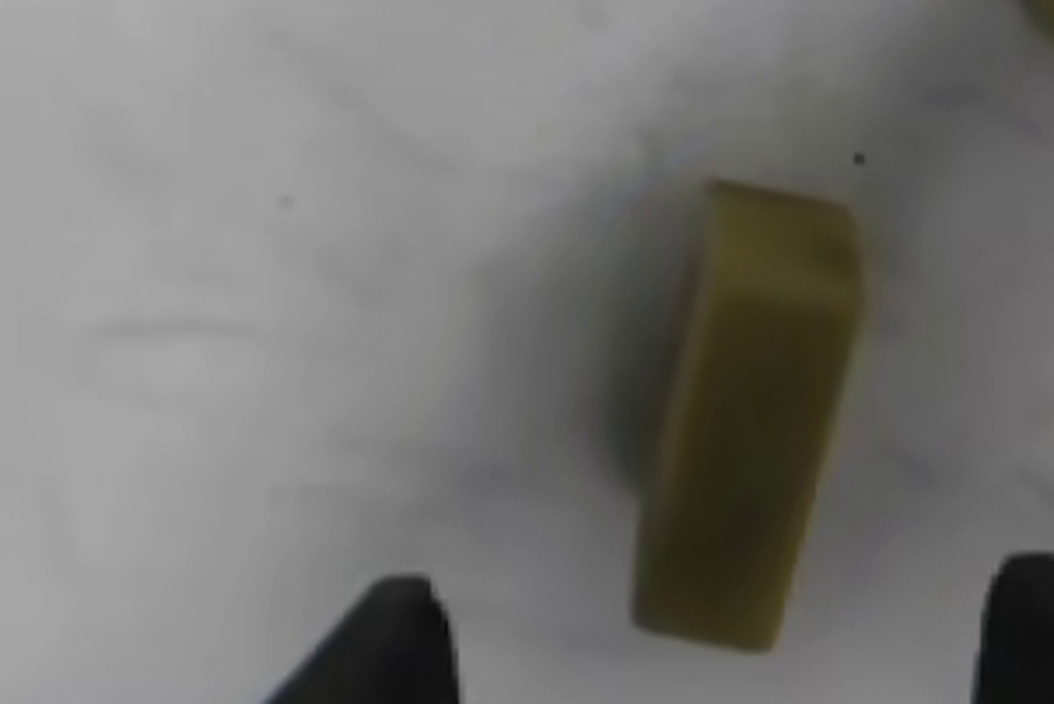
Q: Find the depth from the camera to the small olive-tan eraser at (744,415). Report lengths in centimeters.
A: The camera is 13.2 centimeters from the small olive-tan eraser at (744,415).
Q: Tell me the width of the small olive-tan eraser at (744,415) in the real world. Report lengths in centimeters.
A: I'd say 1.3 centimeters.
